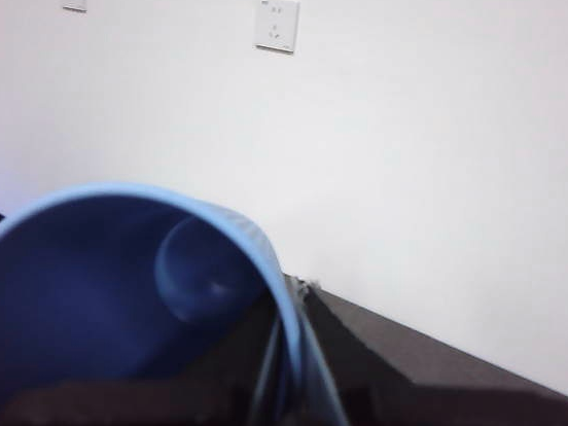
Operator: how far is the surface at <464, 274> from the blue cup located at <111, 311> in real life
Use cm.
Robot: Roughly 78 centimeters.
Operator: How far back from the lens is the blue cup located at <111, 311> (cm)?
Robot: Roughly 17 centimeters.
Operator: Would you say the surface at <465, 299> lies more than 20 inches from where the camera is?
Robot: Yes.
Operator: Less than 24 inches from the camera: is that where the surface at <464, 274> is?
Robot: No.
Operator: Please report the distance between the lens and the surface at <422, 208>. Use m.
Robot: Roughly 0.83 meters.
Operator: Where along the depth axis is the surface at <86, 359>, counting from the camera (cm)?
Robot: Roughly 15 centimeters.
